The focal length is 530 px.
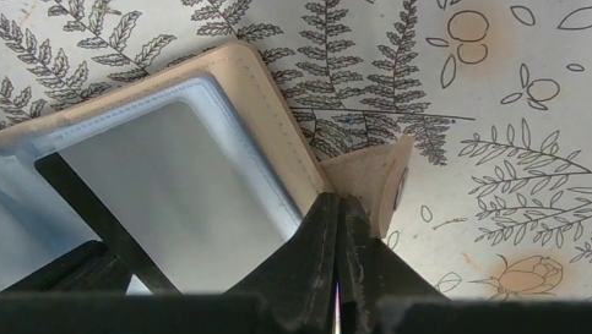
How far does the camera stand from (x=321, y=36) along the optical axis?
0.125 meters

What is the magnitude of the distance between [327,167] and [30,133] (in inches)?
3.46

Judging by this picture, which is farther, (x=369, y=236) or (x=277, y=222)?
(x=277, y=222)

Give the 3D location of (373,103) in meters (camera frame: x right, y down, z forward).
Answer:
(0.020, -0.016, 0.132)

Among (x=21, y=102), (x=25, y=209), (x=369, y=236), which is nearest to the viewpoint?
(x=369, y=236)

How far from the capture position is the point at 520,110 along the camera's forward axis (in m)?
0.124

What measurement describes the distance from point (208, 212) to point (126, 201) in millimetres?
25

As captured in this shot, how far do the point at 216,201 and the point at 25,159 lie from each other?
0.193 feet

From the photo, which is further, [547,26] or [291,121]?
[291,121]

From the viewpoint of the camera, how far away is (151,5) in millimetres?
130

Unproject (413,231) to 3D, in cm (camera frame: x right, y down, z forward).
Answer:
(3.5, 1.9, 15.6)

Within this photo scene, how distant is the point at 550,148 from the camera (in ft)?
0.421

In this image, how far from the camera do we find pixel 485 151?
133 millimetres

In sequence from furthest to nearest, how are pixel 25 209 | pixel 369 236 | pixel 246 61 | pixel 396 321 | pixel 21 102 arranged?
pixel 25 209 → pixel 21 102 → pixel 246 61 → pixel 369 236 → pixel 396 321

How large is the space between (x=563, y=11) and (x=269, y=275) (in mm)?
82

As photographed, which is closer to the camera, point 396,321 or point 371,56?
point 396,321

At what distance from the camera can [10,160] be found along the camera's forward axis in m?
0.168

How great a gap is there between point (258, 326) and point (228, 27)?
10.3cm

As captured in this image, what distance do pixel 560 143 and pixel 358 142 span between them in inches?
2.02

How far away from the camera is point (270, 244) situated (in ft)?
0.553

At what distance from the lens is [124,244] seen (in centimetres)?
17.4

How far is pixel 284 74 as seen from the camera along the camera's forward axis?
5.24 inches

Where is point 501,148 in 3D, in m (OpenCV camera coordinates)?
(0.053, -0.005, 0.132)
